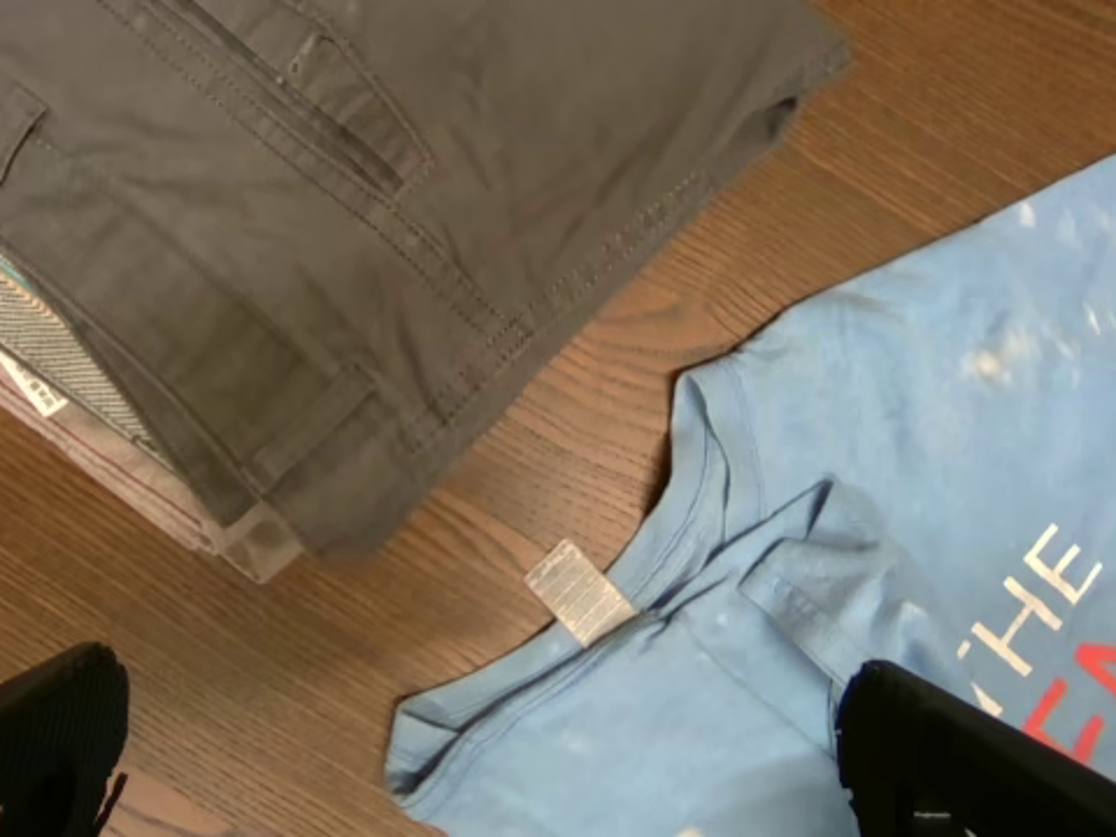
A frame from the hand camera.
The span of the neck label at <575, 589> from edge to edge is three centimetres.
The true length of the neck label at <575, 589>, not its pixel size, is four centimetres.
